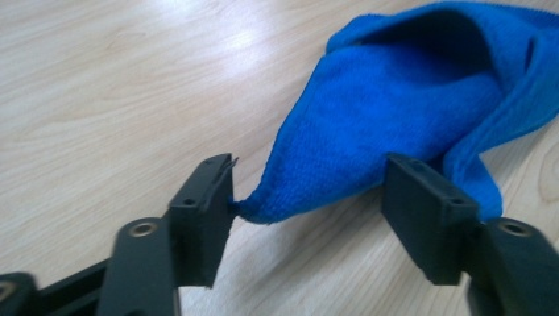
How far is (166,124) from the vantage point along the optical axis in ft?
0.591

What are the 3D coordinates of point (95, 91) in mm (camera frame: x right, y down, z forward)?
(-127, -46, 196)

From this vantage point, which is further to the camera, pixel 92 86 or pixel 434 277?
pixel 92 86

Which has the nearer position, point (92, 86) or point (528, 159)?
point (528, 159)

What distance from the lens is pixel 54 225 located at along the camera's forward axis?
0.143 metres

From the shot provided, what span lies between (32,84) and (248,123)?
0.517 ft

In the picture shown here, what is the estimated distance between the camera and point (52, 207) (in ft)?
0.489

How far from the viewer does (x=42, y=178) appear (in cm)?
15.8

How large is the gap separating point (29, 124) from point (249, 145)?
14.1 cm

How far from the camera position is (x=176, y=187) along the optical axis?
15.6 centimetres

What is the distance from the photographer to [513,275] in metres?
0.052

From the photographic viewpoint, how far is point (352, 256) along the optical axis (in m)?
0.136

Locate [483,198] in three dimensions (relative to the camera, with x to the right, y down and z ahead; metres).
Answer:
(0.090, 0.018, 0.125)

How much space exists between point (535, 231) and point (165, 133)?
0.173 m

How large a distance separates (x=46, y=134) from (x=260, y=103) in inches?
5.26

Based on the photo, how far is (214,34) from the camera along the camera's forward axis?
233 mm

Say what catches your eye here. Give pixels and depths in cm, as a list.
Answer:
- cloth (388, 125): 14.5 cm

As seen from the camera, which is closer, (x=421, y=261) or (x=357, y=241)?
(x=421, y=261)
